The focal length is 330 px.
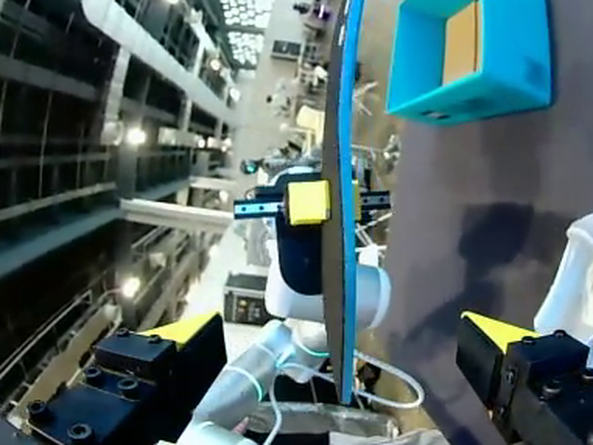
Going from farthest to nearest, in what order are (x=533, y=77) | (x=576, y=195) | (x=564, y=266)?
1. (x=533, y=77)
2. (x=576, y=195)
3. (x=564, y=266)

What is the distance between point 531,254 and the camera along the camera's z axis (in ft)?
1.28

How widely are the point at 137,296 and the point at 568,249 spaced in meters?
7.79

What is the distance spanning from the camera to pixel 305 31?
20.557ft

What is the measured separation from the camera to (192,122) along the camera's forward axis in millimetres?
7337

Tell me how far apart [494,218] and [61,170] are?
621.8 cm

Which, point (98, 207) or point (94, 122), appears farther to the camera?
point (98, 207)

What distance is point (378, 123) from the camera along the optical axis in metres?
3.58

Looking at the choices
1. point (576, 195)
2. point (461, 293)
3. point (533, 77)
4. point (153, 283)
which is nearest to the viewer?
point (576, 195)

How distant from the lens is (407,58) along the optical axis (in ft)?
2.17

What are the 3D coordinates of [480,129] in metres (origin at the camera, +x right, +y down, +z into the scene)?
(0.350, -0.176, 0.540)

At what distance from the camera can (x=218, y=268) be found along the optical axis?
5780 millimetres

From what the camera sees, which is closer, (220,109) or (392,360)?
(392,360)

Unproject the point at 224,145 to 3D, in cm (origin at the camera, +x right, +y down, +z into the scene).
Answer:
(-169.6, -175.9, 738.0)

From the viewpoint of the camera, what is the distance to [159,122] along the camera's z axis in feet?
22.64

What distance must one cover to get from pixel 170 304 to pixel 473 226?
305.09 inches

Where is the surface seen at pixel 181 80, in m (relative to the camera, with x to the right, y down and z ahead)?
(-2.783, -3.226, 6.816)

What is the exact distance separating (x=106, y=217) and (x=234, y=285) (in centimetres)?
311.4

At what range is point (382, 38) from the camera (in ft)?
11.95

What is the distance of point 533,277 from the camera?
38.1cm

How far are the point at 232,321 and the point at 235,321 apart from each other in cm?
5.3

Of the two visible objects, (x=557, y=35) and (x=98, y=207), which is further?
(x=98, y=207)

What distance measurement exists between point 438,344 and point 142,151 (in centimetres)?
765.0
